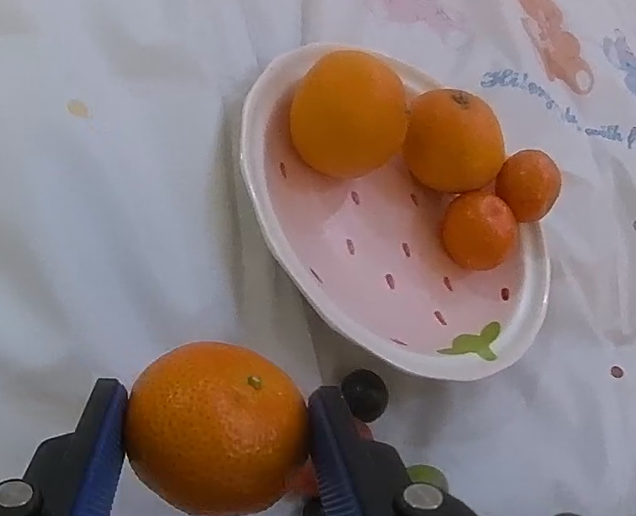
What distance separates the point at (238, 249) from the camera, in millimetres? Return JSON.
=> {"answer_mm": 219}
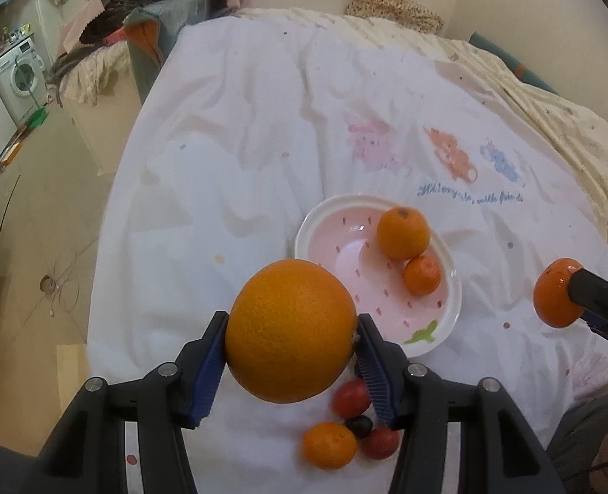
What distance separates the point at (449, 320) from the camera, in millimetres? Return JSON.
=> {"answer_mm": 244}
